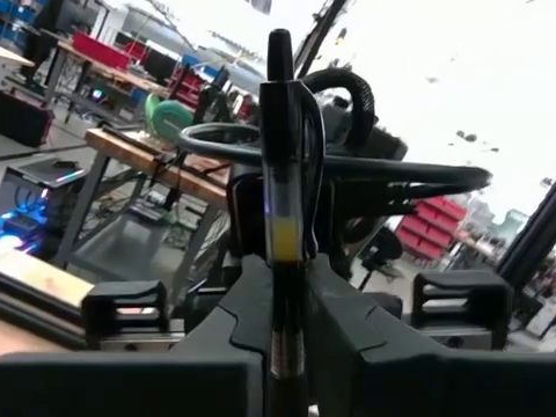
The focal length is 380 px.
A string stretched from the slim dark screwdriver seen at column 278, row 197 to the point at column 500, row 140 would measure 4.84m.
Measured in 3D, the distance from the point at column 27, row 39 to the point at column 11, row 152 is 1.58m.
The vector from the point at column 443, row 285 to the point at column 9, row 175 has a length of 2.09m.
The z-distance from the camera to the slim dark screwdriver seen at column 278, row 197 is 0.10m.
The scene depth at the point at column 100, row 219 is 2.37m.
The additional distance from the camera to the point at column 9, row 175, beyond the point at column 443, row 285, is 1.57m.
